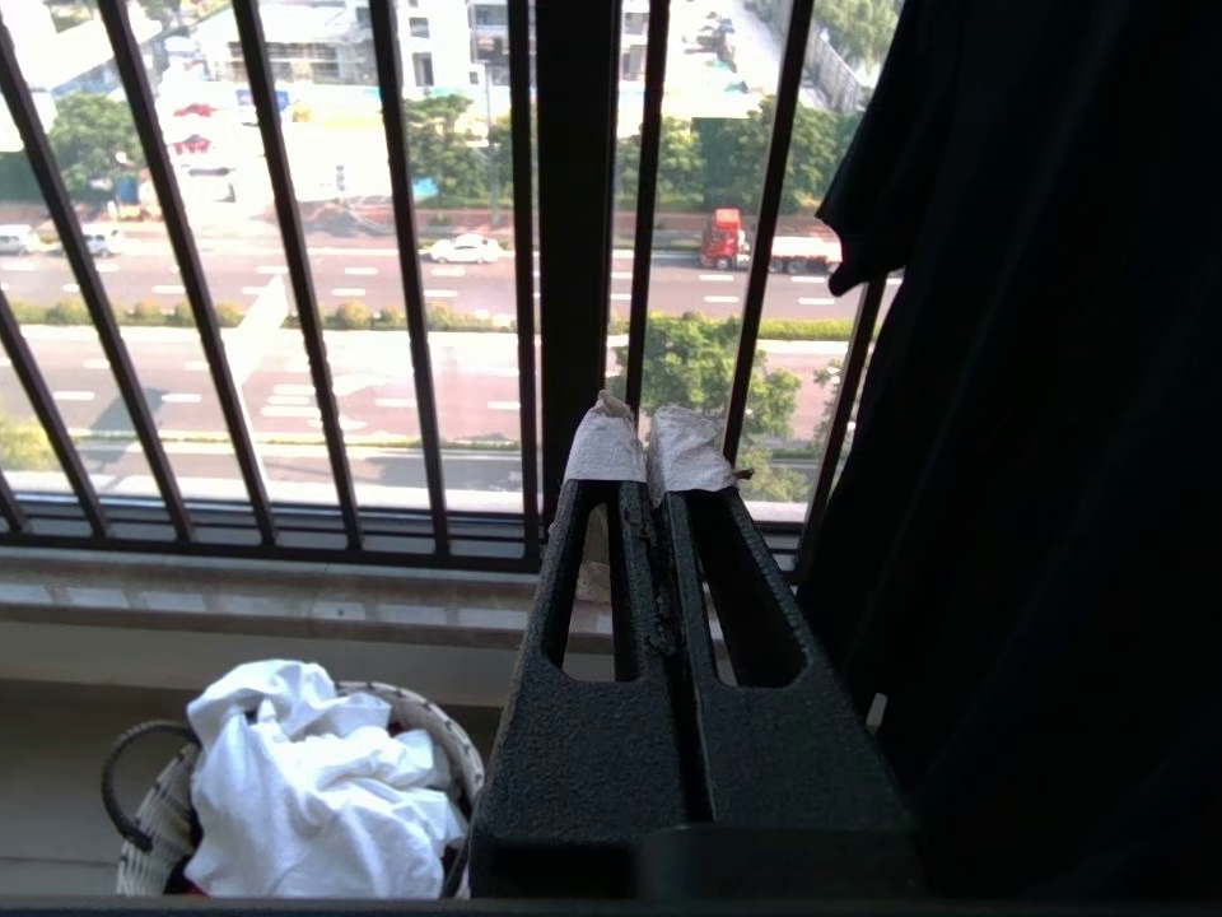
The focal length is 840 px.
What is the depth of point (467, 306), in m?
1.01
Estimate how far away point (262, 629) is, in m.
1.21
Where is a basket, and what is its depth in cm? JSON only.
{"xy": [158, 832], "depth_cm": 92.2}
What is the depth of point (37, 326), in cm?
105.2
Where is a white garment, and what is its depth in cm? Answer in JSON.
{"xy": [329, 813], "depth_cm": 83.1}
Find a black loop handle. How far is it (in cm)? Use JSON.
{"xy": [153, 727], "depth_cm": 92.8}
